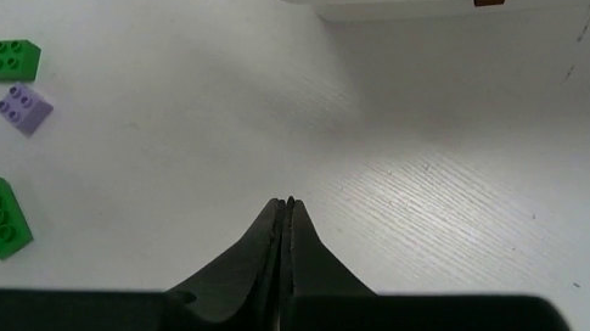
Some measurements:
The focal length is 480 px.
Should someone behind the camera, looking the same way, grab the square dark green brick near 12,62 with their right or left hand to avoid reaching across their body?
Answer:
left
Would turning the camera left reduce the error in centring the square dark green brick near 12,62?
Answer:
yes
